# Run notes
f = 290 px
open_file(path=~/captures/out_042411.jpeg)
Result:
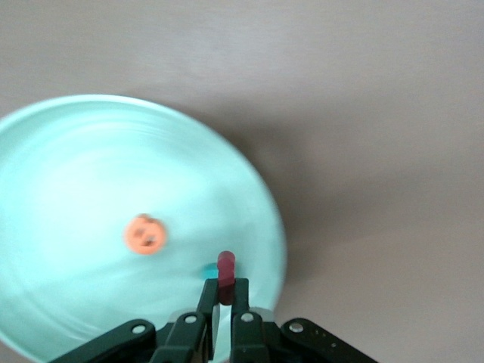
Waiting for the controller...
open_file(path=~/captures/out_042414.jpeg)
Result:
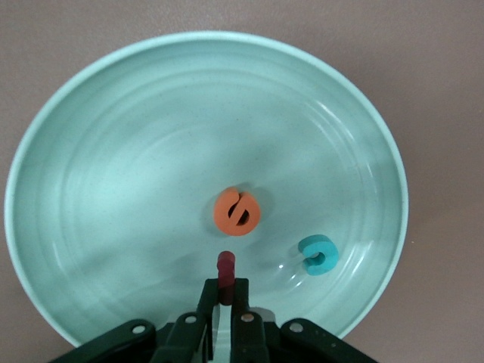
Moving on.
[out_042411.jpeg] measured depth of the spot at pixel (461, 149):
19.4 cm
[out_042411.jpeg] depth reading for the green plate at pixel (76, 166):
17.8 cm
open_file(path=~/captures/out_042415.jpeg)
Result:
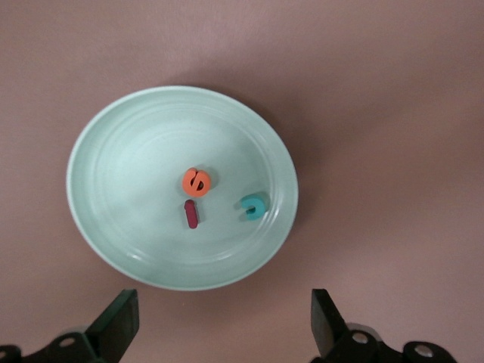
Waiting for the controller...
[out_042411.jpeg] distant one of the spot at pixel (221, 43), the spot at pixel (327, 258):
The spot at pixel (327, 258)
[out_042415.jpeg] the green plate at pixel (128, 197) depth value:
27.0 cm
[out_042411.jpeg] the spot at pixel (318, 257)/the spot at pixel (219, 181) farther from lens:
The spot at pixel (318, 257)
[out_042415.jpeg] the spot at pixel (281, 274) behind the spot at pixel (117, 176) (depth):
6.3 cm
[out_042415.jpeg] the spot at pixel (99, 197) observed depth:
26.3 cm
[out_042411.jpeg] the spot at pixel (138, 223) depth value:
18.8 cm
